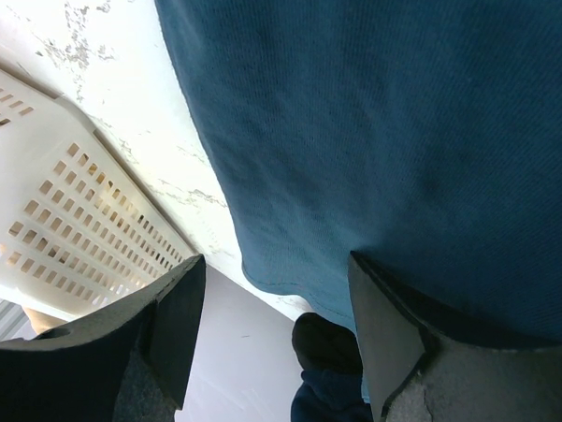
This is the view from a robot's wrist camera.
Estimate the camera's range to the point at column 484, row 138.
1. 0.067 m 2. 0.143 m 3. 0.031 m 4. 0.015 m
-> 1
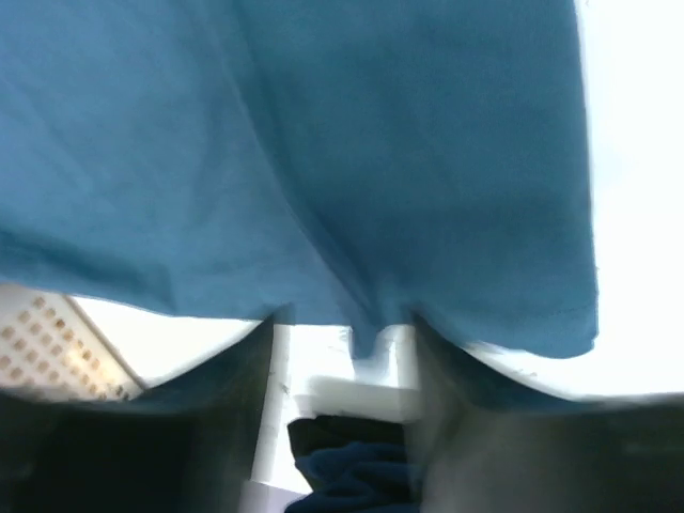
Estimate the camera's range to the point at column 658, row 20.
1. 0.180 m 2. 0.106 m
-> 2
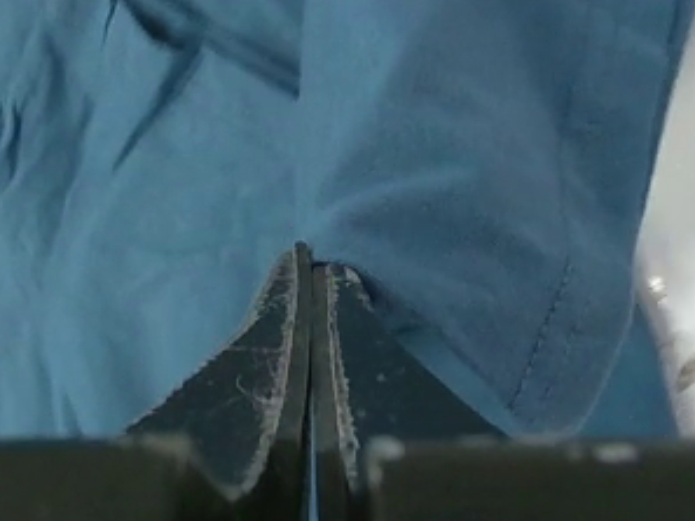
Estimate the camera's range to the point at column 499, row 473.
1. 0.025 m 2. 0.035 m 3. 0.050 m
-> 2
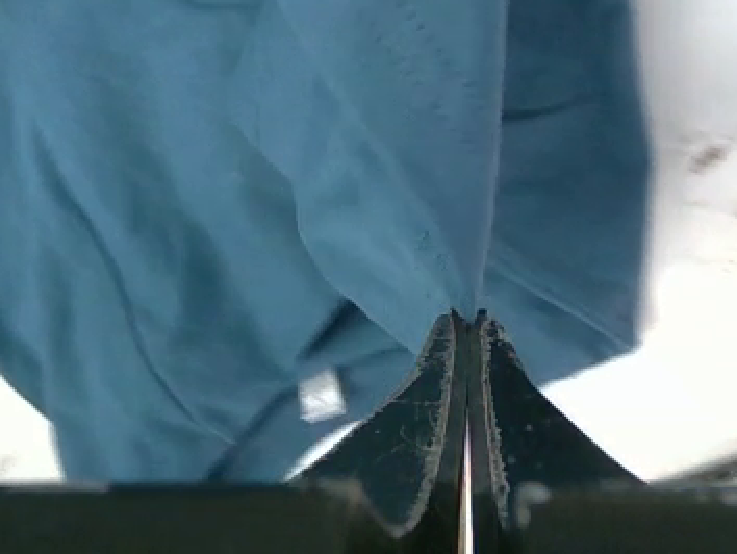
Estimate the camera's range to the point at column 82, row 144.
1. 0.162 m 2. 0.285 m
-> 2
